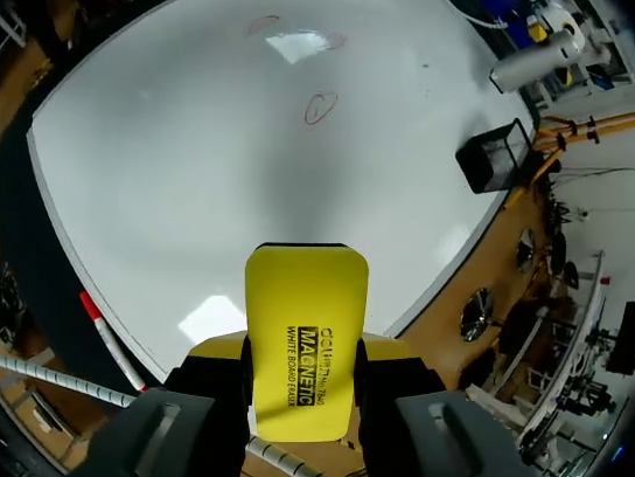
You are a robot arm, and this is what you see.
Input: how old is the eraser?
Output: Can't tell its age from the photo.
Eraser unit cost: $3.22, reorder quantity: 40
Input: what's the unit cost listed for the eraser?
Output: $3.22
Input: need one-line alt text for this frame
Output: A robot gripper holds a yellow eraser over a white board with a few red marks.
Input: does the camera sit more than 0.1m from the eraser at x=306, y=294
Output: no
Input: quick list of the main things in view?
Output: whiteboard, eraser, gripper, red-capped marker, black mesh holder
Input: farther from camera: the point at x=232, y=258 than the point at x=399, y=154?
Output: no
